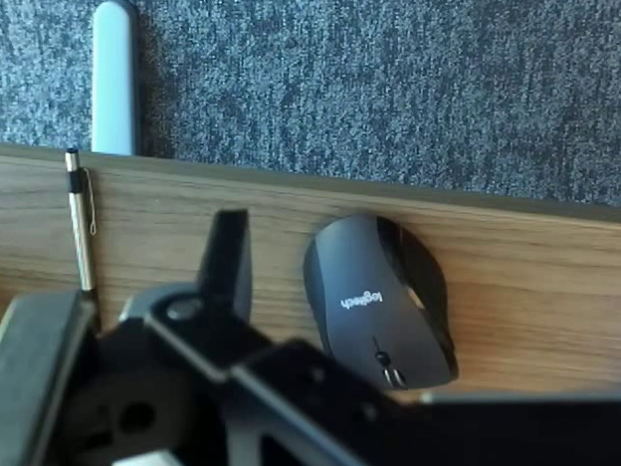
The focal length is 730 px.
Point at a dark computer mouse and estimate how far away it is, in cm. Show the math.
Pixel: (371, 269)
Edge pixels: (312, 312), (446, 293)
Span in pixels = sqrt((446 - 312)^2 + (312 - 293)^2) = 135 px
Actual span ≈ 6.6 cm
Distance = focal length * actual span / span in pixels = 730 * 6.6 / 135 = 35.7 cm
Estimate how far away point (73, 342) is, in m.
0.105
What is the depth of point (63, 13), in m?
1.115
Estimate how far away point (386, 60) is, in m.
1.076
